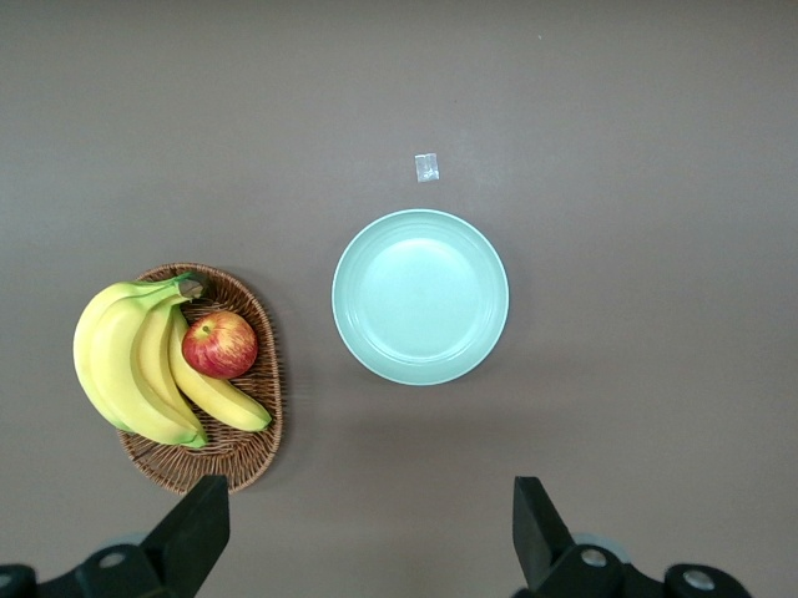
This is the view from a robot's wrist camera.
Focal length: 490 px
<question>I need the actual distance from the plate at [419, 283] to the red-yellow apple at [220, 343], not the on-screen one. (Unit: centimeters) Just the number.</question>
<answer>22.7</answer>
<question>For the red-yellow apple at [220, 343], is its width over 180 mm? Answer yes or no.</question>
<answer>No</answer>
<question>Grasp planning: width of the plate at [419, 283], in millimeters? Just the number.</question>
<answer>196</answer>
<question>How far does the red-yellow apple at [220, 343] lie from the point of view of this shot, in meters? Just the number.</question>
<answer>0.511</answer>
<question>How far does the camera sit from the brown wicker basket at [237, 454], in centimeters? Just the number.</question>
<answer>58.8</answer>
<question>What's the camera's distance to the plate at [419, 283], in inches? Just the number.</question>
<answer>21.9</answer>
